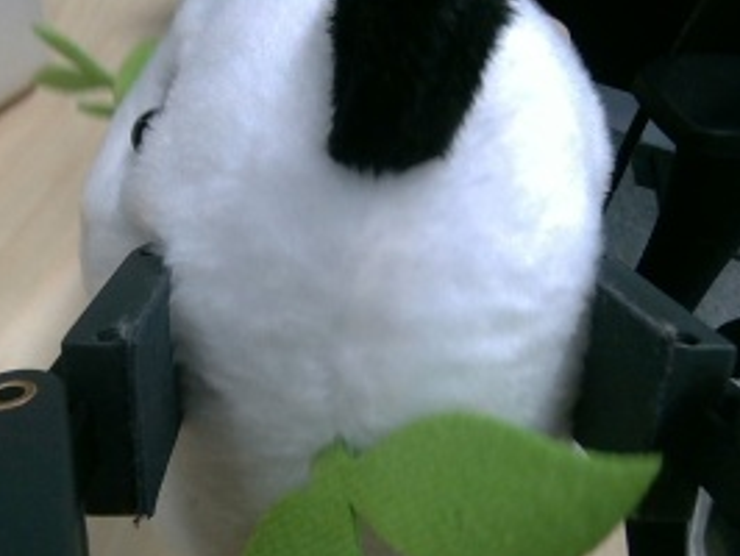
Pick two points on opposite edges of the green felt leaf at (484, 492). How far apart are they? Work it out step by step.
Actual size ~ 3.5 cm
Endpoints: (346, 492), (644, 492)
Apparent size = 644 - 346 = 298 px
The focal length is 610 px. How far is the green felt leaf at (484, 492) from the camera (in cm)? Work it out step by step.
Distance from the camera = focal length * actual size / apparent size = 610 * 3.5 / 298 = 7.2 cm
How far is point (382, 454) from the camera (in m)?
0.077
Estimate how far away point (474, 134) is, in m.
0.079
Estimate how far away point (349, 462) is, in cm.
7.9
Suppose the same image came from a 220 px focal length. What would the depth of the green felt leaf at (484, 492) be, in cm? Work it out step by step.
Distance from the camera = focal length * actual size / apparent size = 220 * 3.5 / 298 = 2.6 cm
